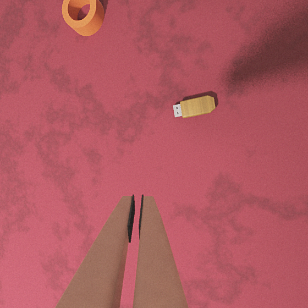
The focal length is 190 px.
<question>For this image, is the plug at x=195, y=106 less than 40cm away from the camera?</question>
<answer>Yes.</answer>
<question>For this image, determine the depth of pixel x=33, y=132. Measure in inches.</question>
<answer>The camera is separated from pixel x=33, y=132 by 11.2in.</answer>
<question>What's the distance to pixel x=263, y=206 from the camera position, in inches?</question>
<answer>Pixel x=263, y=206 sits 8.4in from the camera.</answer>
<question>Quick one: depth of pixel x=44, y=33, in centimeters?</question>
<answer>Pixel x=44, y=33 lies at roughly 26.7cm from the camera.</answer>
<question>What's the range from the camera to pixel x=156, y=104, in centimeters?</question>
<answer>The z-distance from the camera to pixel x=156, y=104 is 23.5cm.</answer>
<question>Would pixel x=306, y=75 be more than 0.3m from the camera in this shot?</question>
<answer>No.</answer>
